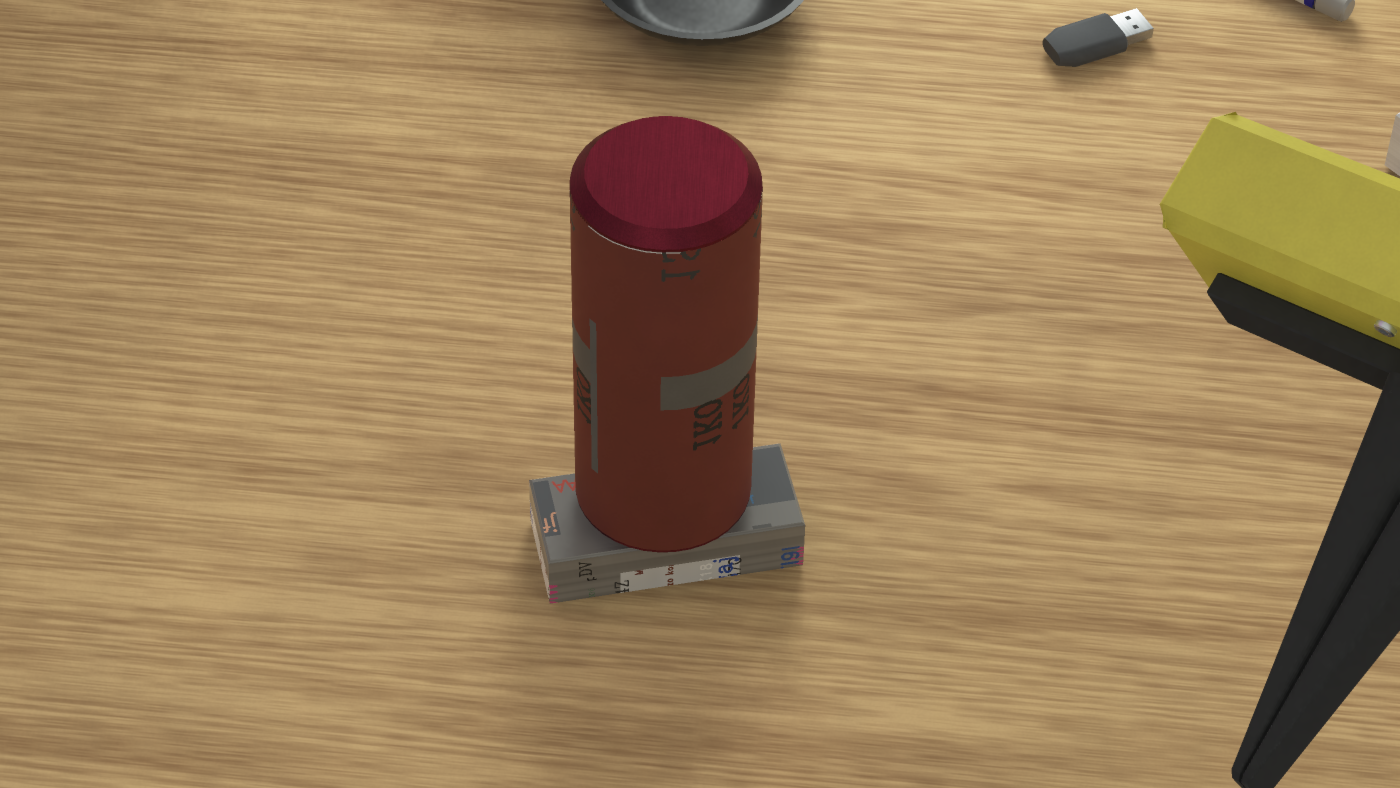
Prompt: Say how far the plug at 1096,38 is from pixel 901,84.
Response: 7.1 cm

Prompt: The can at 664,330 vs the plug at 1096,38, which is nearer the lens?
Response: The can

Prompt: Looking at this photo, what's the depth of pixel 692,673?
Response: 99.8 cm

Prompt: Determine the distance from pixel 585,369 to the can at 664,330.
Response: 3.9 cm

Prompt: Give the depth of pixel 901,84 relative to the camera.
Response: 117.7 cm

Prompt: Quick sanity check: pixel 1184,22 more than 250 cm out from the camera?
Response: No

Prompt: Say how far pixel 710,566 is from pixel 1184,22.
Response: 31.2 cm

